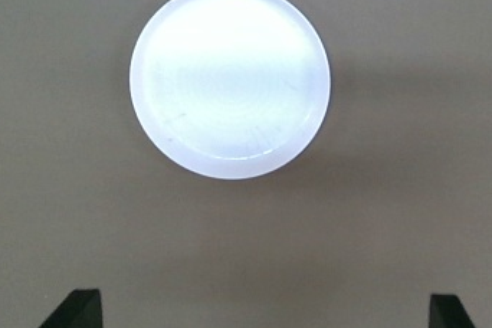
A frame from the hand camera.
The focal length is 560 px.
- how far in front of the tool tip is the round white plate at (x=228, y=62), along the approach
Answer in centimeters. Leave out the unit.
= 36.7
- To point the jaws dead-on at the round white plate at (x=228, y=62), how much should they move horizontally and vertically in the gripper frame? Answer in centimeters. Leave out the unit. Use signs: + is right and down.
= [-6.0, -5.7]
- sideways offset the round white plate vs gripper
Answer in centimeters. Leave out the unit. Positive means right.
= -6.0
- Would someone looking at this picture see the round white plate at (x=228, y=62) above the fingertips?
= yes
